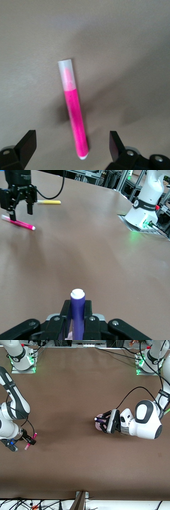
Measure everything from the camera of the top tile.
left-right and up-down from the tool axis to the magenta pen @ (73, 114):
left by 0.1 centimetres / up by 2.4 centimetres
forward gap from the gripper tips along the approach axis to the magenta pen @ (73, 114):
0.8 centimetres
